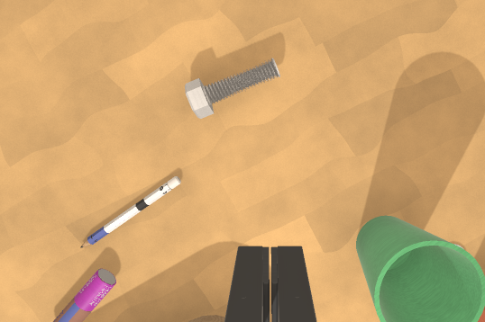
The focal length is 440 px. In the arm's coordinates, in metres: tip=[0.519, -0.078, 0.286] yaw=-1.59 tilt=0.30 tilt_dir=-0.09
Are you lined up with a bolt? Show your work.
Bolt: at (223, 89)
Where the gripper would land: (264, 176)
Error right in the picture: about -0.030 m
Error up in the picture: about 0.069 m
Picture right, in the arm's axes = (cos(yaw), sin(yaw)) = (cos(-1.59), sin(-1.59)) = (-0.019, -1.000)
Picture up, in the arm's axes = (-sin(yaw), cos(yaw)) = (1.000, -0.019)
Move = error right * picture right + error up * picture up = -0.030 * (-0.019, -1.000) + 0.069 * (1.000, -0.019) = (0.070, 0.029) m
Target = tip + move = (0.519, -0.078) + (0.070, 0.029) = (0.589, -0.049) m
Distance to move = sqrt(0.070^2 + 0.029^2) = 0.076 m
Lined up (within 0.02 m)? 0.076 >= 0.02, so no
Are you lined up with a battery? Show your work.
Battery: at (81, 305)
Where the gripper would land: (264, 176)
Error right in the picture: about -0.145 m
Error up in the picture: about -0.099 m
Picture right, in the arm's axes = (cos(yaw), sin(yaw)) = (cos(-1.59), sin(-1.59)) = (-0.019, -1.000)
Picture up, in the arm's axes = (-sin(yaw), cos(yaw)) = (1.000, -0.019)
Move = error right * picture right + error up * picture up = -0.145 * (-0.019, -1.000) + (-0.099) * (1.000, -0.019) = (-0.096, 0.147) m
Target = tip + move = (0.519, -0.078) + (-0.096, 0.147) = (0.423, 0.069) m
Distance to move = sqrt((-0.096)^2 + 0.147^2) = 0.176 m
Lined up (within 0.02 m)? 0.176 >= 0.02, so no
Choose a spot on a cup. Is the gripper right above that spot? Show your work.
Cup: at (420, 282)
Where the gripper would land: (264, 176)
Error right in the picture: about 0.116 m
Error up in the picture: about -0.076 m
Picture right, in the arm's axes = (cos(yaw), sin(yaw)) = (cos(-1.59), sin(-1.59)) = (-0.019, -1.000)
Picture up, in the arm's axes = (-sin(yaw), cos(yaw)) = (1.000, -0.019)
Move = error right * picture right + error up * picture up = 0.116 * (-0.019, -1.000) + (-0.076) * (1.000, -0.019) = (-0.078, -0.115) m
Target = tip + move = (0.519, -0.078) + (-0.078, -0.115) = (0.441, -0.193) m
Distance to move = sqrt((-0.078)^2 + (-0.115)^2) = 0.139 m
Lined up (within 0.02 m)? 0.139 >= 0.02, so no
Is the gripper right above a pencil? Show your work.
Pencil: at (132, 211)
Where the gripper would land: (264, 176)
Error right in the picture: about -0.106 m
Error up in the picture: about -0.026 m
Picture right, in the arm's axes = (cos(yaw), sin(yaw)) = (cos(-1.59), sin(-1.59)) = (-0.019, -1.000)
Picture up, in the arm's axes = (-sin(yaw), cos(yaw)) = (1.000, -0.019)
Move = error right * picture right + error up * picture up = -0.106 * (-0.019, -1.000) + (-0.026) * (1.000, -0.019) = (-0.024, 0.106) m
Target = tip + move = (0.519, -0.078) + (-0.024, 0.106) = (0.495, 0.028) m
Distance to move = sqrt((-0.024)^2 + 0.106^2) = 0.109 m
Lined up (within 0.02 m)? 0.109 >= 0.02, so no
